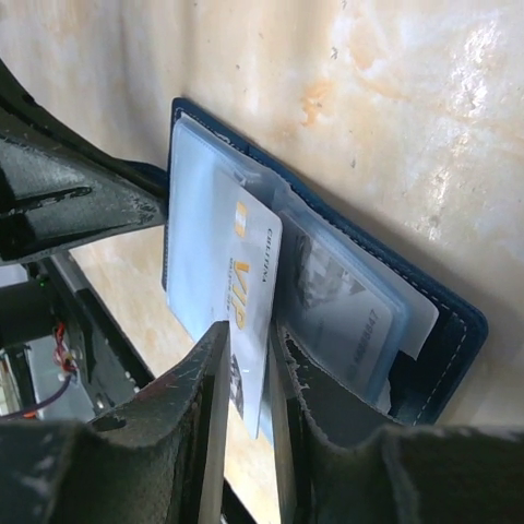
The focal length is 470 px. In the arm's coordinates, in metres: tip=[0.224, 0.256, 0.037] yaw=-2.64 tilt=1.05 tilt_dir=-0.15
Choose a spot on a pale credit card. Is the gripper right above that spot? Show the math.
Pale credit card: pixel (253, 250)
Where the gripper would land: (311, 311)
Offset right in the picture ≈ -0.006 m
Offset up in the picture ≈ 0.024 m
Picture right, in the arm's axes = (cos(yaw), sin(yaw)) = (cos(-2.64), sin(-2.64)) = (-0.877, -0.481)
Picture up, in the arm's axes = (-sin(yaw), cos(yaw)) = (0.481, -0.877)
Move = offset right × picture right + offset up × picture up = -0.006 × (-0.877, -0.481) + 0.024 × (0.481, -0.877) = (0.017, -0.018) m
Target = tip + move = (0.224, 0.256) + (0.017, -0.018) = (0.241, 0.238) m
Distance to move = √(0.017² + (-0.018)²) = 0.025 m
Lined up (within 0.02 m)? 0.025 ≥ 0.02, so no
